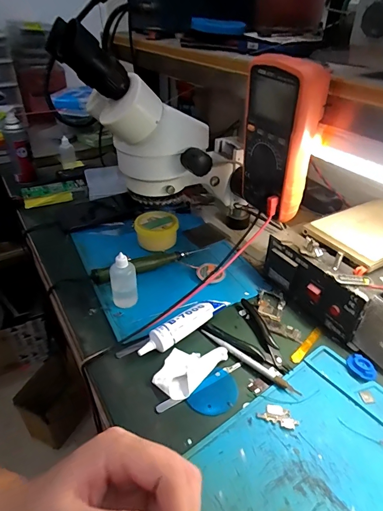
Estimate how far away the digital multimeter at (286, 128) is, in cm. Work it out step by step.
Opposite edges: (306, 59), (277, 221)
Actual size across the view ≈ 19.7 cm
Apparent size = √((306 − 277)² + (221 − 59)²) = 165 px
Focal length ≈ 350 px
Distance = focal length × actual size / apparent size = 350 × 19.7 / 165 = 41.8 cm
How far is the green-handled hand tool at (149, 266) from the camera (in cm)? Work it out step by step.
Opposite edges: (91, 279), (208, 247)
Actual size across the view ≈ 19.9 cm
Apparent size = √((208 − 91)² + (279 − 247)²) = 121 px
Distance = focal length × actual size / apparent size = 350 × 19.9 / 121 = 57.6 cm
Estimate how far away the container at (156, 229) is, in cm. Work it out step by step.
Opposite edges: (133, 226), (179, 226)
Actual size across the view ≈ 8.2 cm
Apparent size = 179 − 133 = 46 px
Distance = focal length × actual size / apparent size = 350 × 8.2 / 46 = 62.4 cm
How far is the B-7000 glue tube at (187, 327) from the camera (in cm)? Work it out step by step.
Opposite edges: (138, 355), (226, 302)
Actual size across the view ≈ 13.5 cm
Apparent size = √((226 − 138)² + (355 − 302)²) = 103 px
Distance = focal length × actual size / apparent size = 350 × 13.5 / 103 = 45.9 cm
